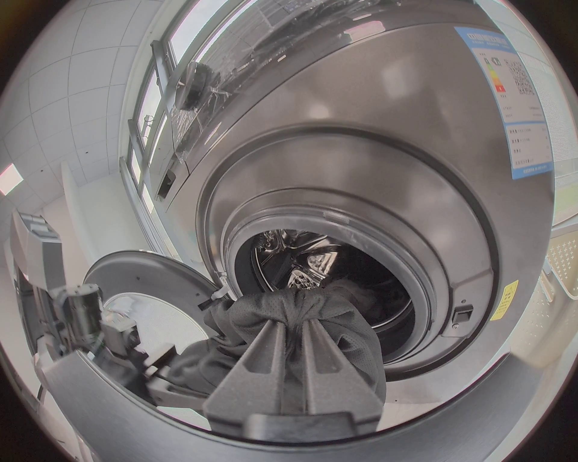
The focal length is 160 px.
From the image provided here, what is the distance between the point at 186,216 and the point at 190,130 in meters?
0.158

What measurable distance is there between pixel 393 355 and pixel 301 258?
424 millimetres

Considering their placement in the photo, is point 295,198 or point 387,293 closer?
point 295,198

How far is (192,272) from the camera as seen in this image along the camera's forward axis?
11.19 inches

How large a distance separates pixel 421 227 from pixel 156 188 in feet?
1.396

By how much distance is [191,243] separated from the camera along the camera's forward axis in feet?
0.989

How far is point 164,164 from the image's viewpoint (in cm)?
21.0

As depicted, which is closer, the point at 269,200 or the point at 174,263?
the point at 269,200

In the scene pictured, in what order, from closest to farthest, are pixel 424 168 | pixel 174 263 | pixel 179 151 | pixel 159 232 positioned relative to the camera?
pixel 424 168 → pixel 179 151 → pixel 174 263 → pixel 159 232

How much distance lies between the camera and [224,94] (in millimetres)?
109

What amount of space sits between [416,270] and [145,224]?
403.5 centimetres

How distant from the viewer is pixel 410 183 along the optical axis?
8.8cm

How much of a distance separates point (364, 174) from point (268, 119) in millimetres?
87

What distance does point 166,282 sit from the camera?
250 millimetres

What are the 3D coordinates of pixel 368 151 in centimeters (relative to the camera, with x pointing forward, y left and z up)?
(9.2, -5.4, 5.4)

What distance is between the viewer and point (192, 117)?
0.448ft

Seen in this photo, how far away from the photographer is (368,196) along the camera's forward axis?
11.1cm

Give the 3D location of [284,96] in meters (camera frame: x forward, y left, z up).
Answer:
(0.095, 0.004, 0.101)

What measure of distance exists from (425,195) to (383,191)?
0.100 ft

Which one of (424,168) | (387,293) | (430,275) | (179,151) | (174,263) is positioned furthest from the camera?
(387,293)

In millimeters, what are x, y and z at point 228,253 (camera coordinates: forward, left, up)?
(238, 97, -37)

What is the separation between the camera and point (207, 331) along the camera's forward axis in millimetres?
287
